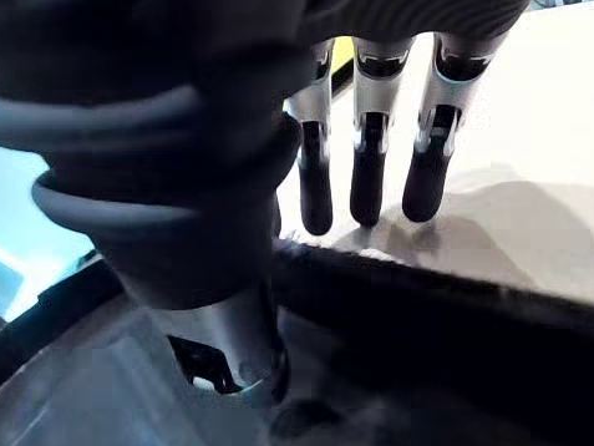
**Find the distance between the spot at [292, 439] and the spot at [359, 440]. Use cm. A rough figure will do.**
2 centimeters

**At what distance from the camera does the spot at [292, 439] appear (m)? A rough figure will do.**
0.09 meters

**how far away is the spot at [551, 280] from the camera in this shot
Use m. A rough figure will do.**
0.08 meters

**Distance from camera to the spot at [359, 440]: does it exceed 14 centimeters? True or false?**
false

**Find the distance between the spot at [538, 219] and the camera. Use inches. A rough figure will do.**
4 inches

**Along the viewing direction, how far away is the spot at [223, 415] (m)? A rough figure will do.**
0.11 meters

